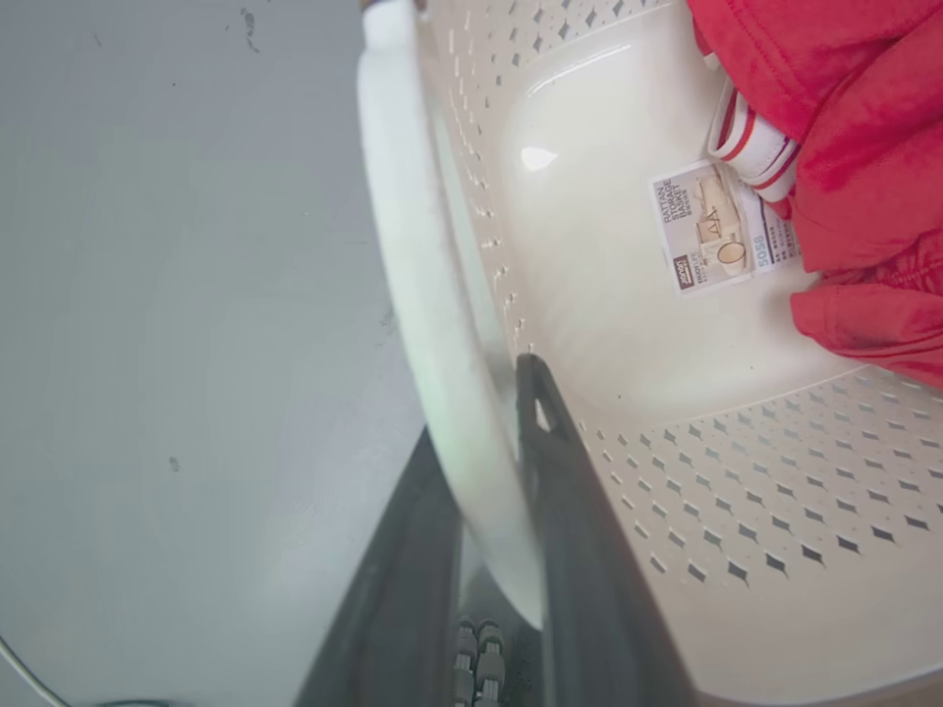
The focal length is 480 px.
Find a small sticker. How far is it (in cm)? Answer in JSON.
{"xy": [731, 242], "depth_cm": 27.0}
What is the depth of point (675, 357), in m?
0.29
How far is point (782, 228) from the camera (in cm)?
26.4
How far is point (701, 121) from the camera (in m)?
0.26
